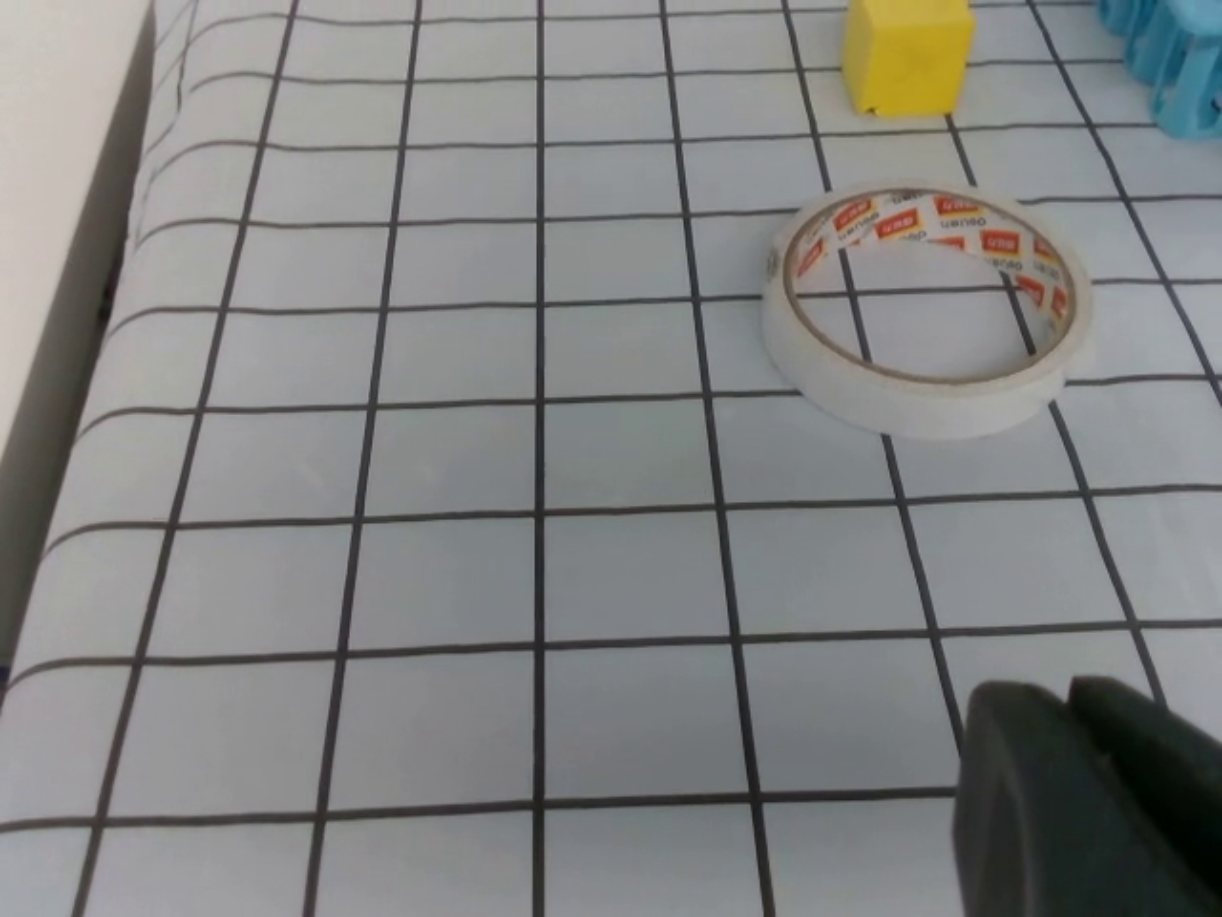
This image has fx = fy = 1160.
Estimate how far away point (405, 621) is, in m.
0.300
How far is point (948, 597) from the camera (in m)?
0.305
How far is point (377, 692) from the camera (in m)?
0.288
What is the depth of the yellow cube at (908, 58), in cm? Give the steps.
Real span ≈ 4.5 cm
Edge pixels: (844, 58), (967, 58)
Span in the image = 967 - 844 = 123 px
Depth = focal length · real span / span in the image = 1160 · 4.5 / 123 = 42.4 cm
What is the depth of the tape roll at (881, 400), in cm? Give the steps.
Real span ≈ 9.4 cm
Edge pixels: (764, 291), (1086, 330)
Span in the image = √((1086 - 764)² + (330 - 291)²) = 324 px
Depth = focal length · real span / span in the image = 1160 · 9.4 / 324 = 33.7 cm
